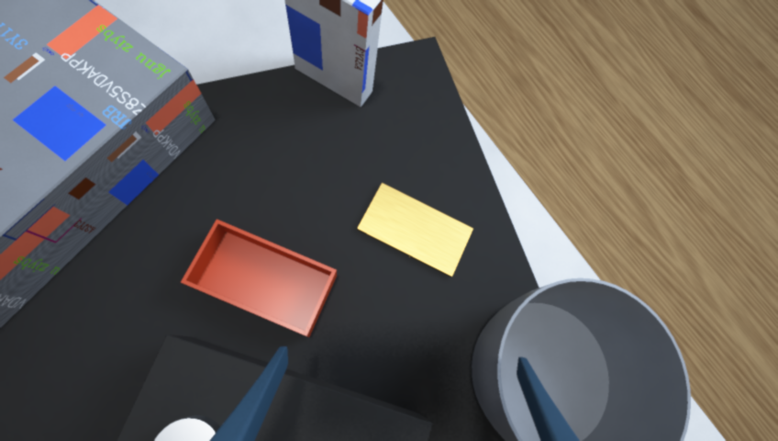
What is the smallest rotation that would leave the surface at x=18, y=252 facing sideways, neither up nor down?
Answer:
0°.
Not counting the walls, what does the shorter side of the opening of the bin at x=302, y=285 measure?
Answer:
3.4 cm.
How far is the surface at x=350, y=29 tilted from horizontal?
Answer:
90°.
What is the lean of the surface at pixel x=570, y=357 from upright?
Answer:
90°.
